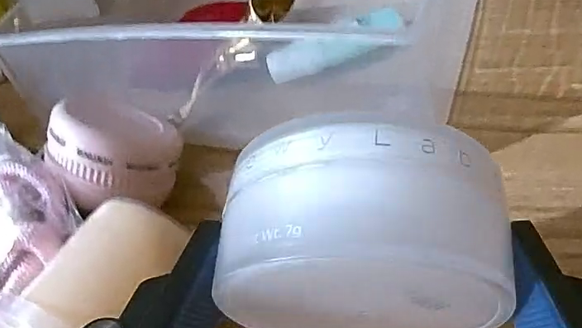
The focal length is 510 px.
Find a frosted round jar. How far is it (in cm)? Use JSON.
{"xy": [363, 235], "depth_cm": 8.7}
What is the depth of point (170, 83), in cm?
20.6
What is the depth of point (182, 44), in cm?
18.2
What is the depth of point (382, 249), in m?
0.086
